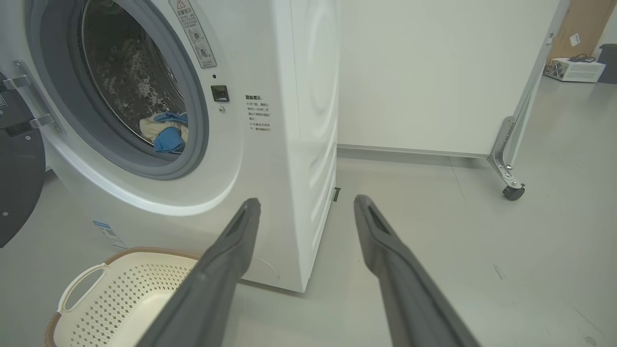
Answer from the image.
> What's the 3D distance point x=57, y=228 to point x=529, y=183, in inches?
68.0 inches.
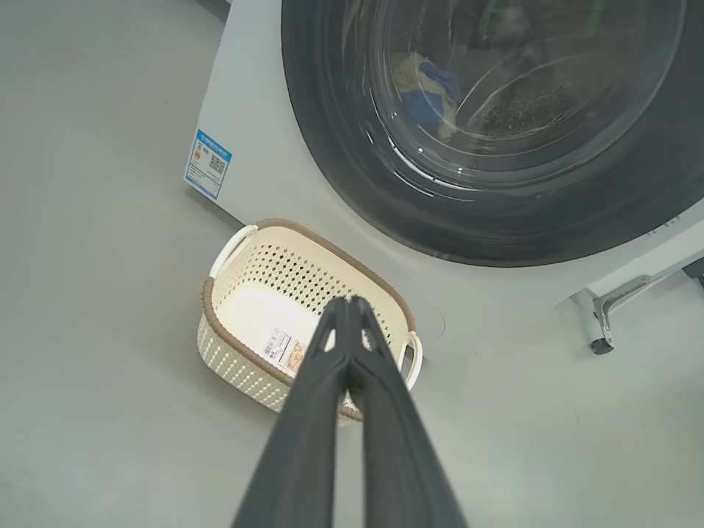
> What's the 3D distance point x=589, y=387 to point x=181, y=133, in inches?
48.2 inches.
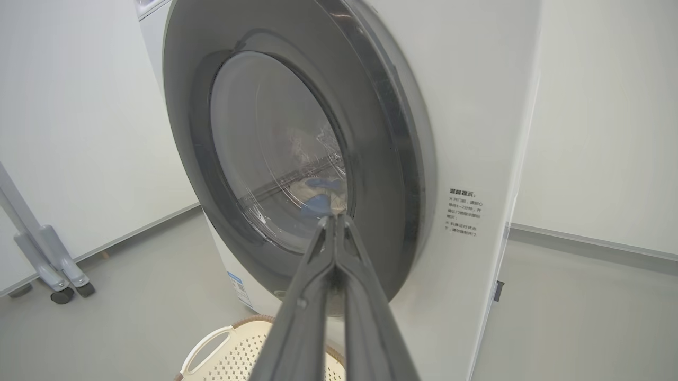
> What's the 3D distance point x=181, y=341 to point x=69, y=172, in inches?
28.9 inches.
